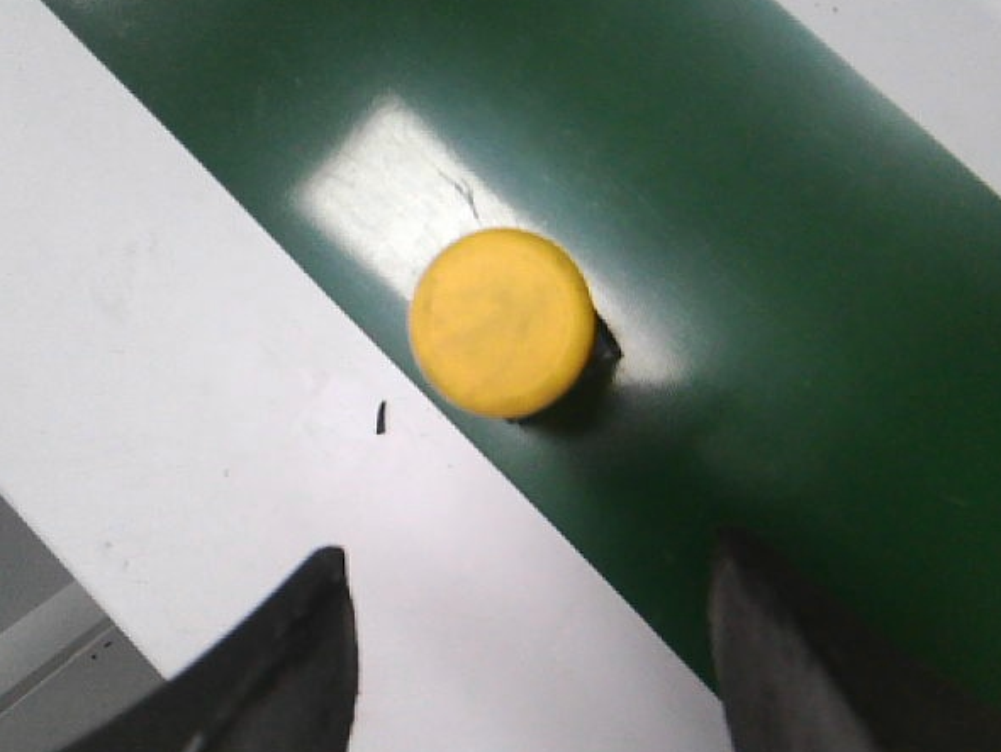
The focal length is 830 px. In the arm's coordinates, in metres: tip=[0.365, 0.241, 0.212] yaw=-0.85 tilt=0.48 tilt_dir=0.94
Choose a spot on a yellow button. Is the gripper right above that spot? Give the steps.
Yellow button: at (501, 314)
Where the gripper would land: (590, 532)
Offset right in the image ~ -0.005 m
Offset up in the image ~ 0.040 m
Image right, in the arm's axes = (cos(yaw), sin(yaw)) = (cos(-0.85), sin(-0.85)) = (0.660, -0.751)
Image up, in the arm's axes = (-sin(yaw), cos(yaw)) = (0.751, 0.660)
Move = offset right * image right + offset up * image up = -0.005 * (0.660, -0.751) + 0.040 * (0.751, 0.660) = (0.027, 0.030) m
New position = tip + move = (0.365, 0.241) + (0.027, 0.030) = (0.392, 0.271) m
Length of the move = sqrt(0.027**2 + 0.030**2) = 0.040 m
Lined up (within 0.02 m)? 0.040 >= 0.02, so no
